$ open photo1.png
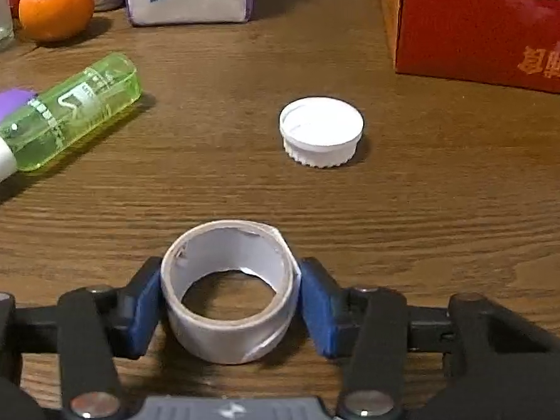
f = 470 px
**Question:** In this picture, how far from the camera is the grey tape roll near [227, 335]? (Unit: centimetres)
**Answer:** Roughly 12.9 cm.

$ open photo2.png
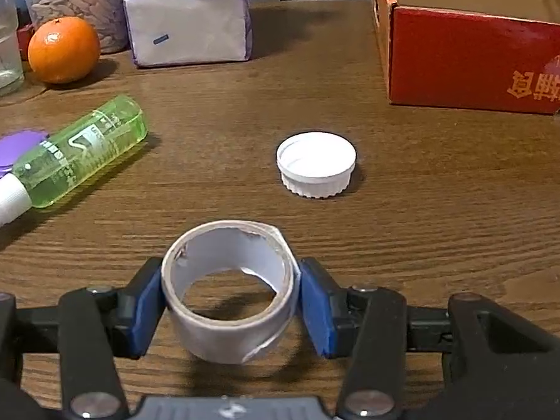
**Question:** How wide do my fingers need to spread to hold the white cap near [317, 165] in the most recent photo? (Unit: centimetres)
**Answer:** My estimate is 4.0 cm.

